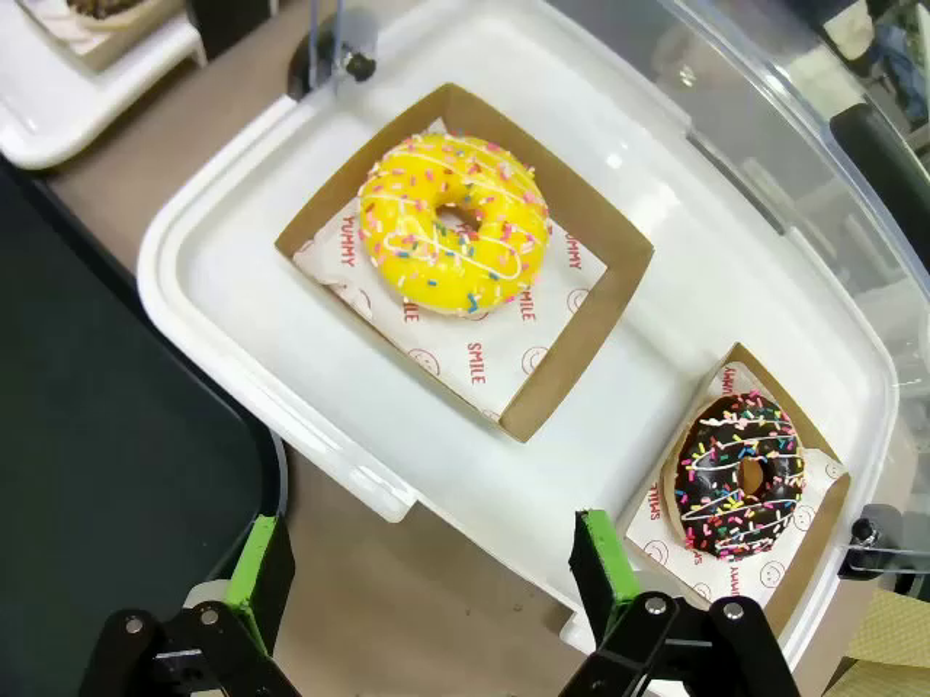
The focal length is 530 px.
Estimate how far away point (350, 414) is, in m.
0.239
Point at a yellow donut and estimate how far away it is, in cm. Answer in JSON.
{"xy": [446, 269], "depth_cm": 22.5}
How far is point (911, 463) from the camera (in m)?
0.349
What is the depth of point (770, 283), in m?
0.323
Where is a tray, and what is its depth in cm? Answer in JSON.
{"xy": [259, 327], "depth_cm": 23.5}
